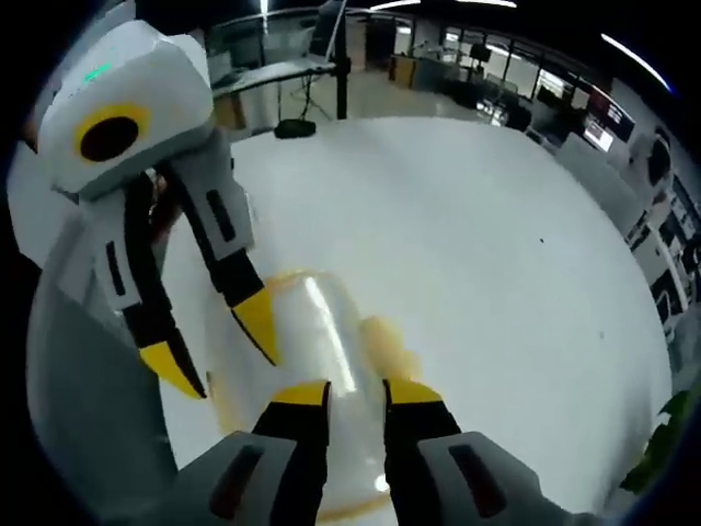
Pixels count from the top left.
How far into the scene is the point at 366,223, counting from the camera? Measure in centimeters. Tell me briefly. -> From the lens, the point at 366,223 is about 30.1 cm away.
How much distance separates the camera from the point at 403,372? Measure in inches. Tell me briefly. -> The estimated depth of the point at 403,372 from the camera is 7.9 in.
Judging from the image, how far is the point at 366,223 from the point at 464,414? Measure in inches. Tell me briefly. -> The point at 366,223 and the point at 464,414 are 10.1 in apart.
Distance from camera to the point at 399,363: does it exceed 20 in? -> No.
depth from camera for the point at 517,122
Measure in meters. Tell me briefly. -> The point at 517,122 lies at roughly 2.159 m from the camera.
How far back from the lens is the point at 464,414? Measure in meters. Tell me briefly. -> From the lens, the point at 464,414 is about 0.175 m away.
